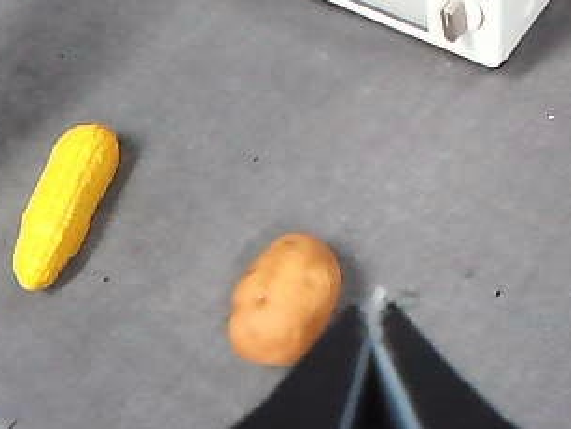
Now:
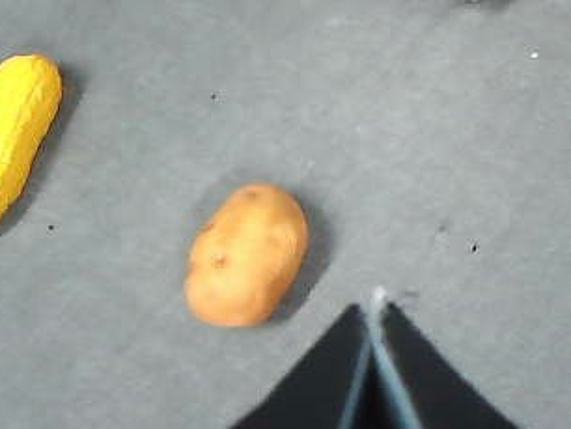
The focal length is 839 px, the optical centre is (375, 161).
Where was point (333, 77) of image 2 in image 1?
[364, 140]
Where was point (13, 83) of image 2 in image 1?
[76, 148]
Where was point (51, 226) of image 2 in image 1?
[106, 278]
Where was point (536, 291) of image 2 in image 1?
[558, 333]
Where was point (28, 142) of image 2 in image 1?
[88, 202]
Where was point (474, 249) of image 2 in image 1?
[498, 293]
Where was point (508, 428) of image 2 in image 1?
on the gripper
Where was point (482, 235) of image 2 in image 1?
[505, 281]
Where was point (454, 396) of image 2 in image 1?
on the gripper
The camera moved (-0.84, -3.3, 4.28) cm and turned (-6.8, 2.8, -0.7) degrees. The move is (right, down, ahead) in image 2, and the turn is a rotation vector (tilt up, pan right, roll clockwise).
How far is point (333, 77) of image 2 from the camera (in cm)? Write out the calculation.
In image 1: (364, 140)
Lens distortion: small
Corrected for the turn = (364, 140) rotated by (6.8, -2.8, 0.7) degrees = (323, 39)
Disparity in y = 39 − 77 = -38 px
Pixels from centre = 39 − 161 = -122 px
Depth = (focal length × move down − pixels from centre × move ahead) / disparity = (839 × (-3.3) − (-122) × 4.28) / (-38) = (-2768.7 − (-522.16)) / (-38) = -2246.54 / (-38) = 59.1 cm
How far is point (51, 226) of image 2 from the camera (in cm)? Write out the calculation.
In image 1: (106, 278)
Lens distortion: small
Corrected for the turn = (106, 278) rotated by (6.8, -2.8, 0.7) degrees = (62, 175)
Disparity in y = 175 − 226 = -51 px
Pixels from centre = 175 − 161 = 14 px
Depth = (focal length × move down − pixels from centre × move ahead) / disparity = (839 × (-3.3) − 14 × 4.28) / (-51) = (-2768.7 − 59.92) / (-51) = -2828.62 / (-51) = 55.5 cm
